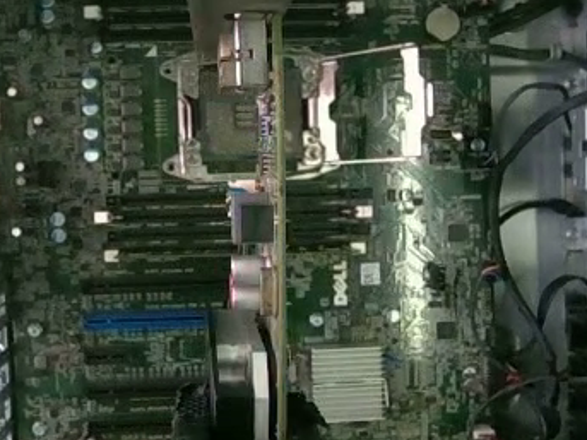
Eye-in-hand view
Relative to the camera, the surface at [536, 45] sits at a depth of 44 centimetres.
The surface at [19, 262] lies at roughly 38 centimetres from the camera.
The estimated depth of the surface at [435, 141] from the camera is 41 centimetres.
